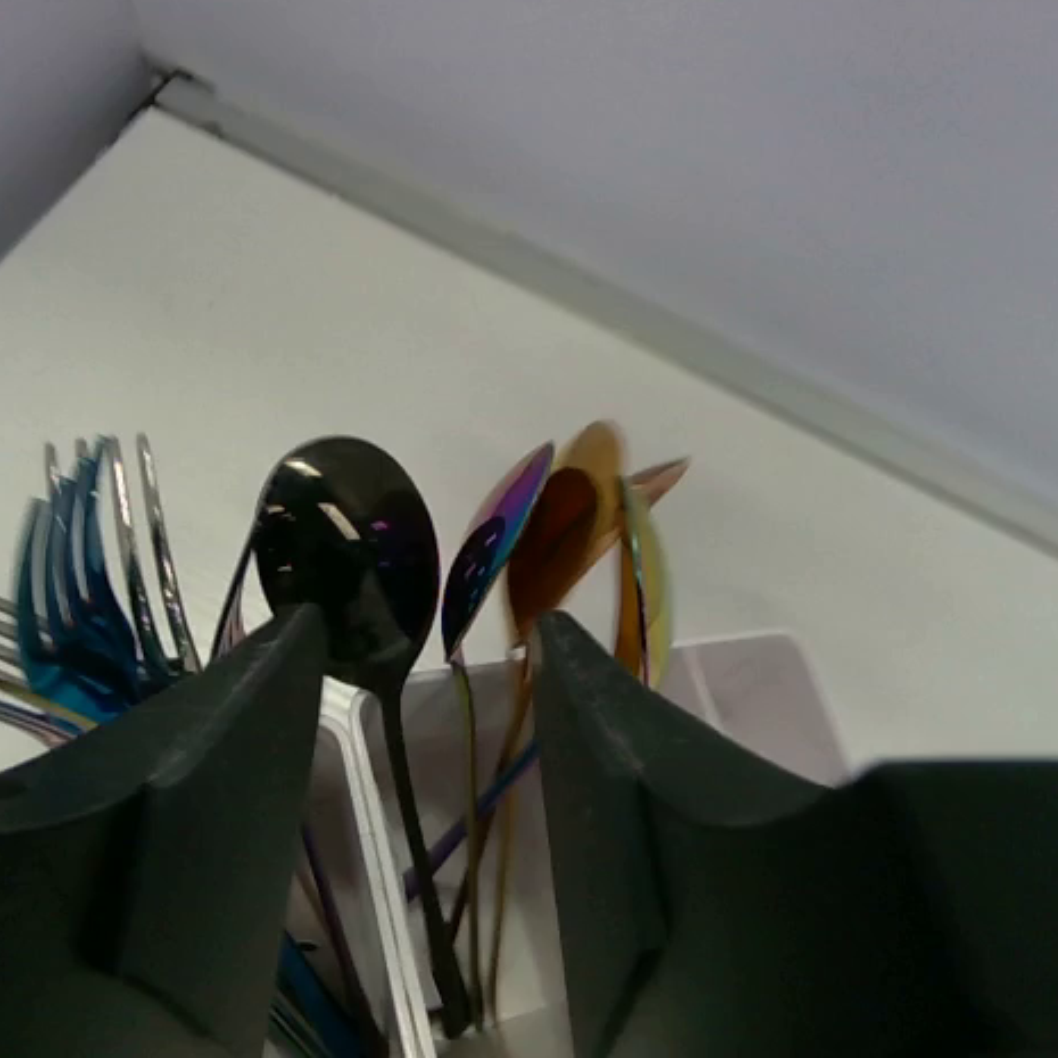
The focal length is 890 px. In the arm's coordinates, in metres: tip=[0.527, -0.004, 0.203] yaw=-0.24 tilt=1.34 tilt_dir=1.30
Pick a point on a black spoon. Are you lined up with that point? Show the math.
Black spoon: at (344, 533)
Where the gripper would land, going straight down: (406, 688)
Error right in the image ≈ -0.014 m
Error up in the image ≈ 0.025 m
Image right, in the arm's axes = (cos(yaw), sin(yaw)) = (cos(-0.24), sin(-0.24)) = (0.971, -0.238)
Image up, in the arm's axes = (-sin(yaw), cos(yaw)) = (0.238, 0.971)
Move = error right × image right + error up × image up = -0.014 × (0.971, -0.238) + 0.025 × (0.238, 0.971) = (-0.008, 0.028) m
Goal = tip + move = (0.527, -0.004) + (-0.008, 0.028) = (0.519, 0.024) m
Length of the move = √((-0.008)² + 0.028²) = 0.029 m
Lined up (within 0.02 m)? 0.029 ≥ 0.02, so no
